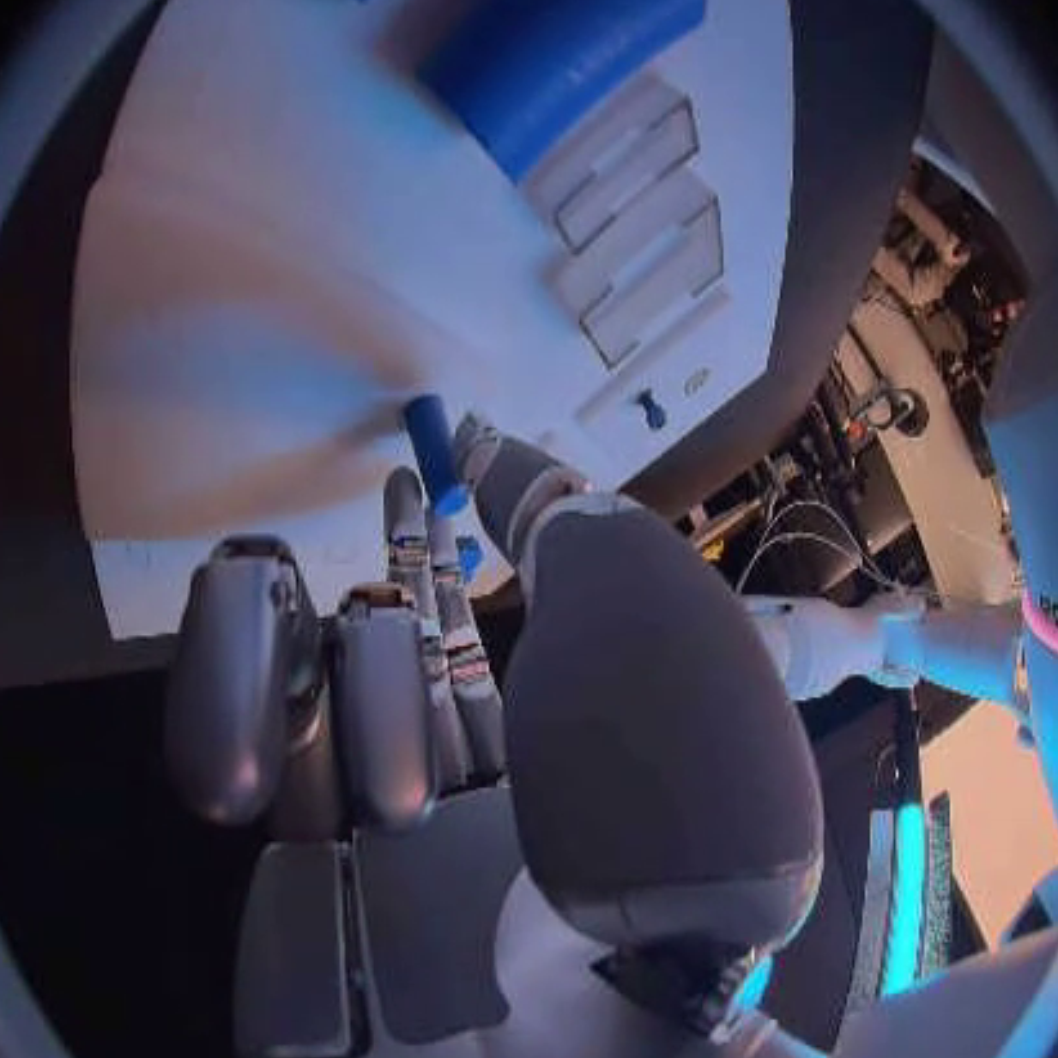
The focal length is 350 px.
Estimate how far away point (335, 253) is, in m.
0.071
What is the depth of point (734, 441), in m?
0.414
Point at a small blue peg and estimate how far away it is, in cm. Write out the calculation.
Position in the image: (433, 444)
Edge pixels: (418, 396), (452, 512)
Apparent size = √((452 − 418)² + (512 − 396)²) = 121 px
True size ≈ 4.2 cm
Distance from the camera = focal length × true size ÷ apparent size = 350 × 4.2 ÷ 121 = 12.1 cm
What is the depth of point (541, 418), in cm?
18.7
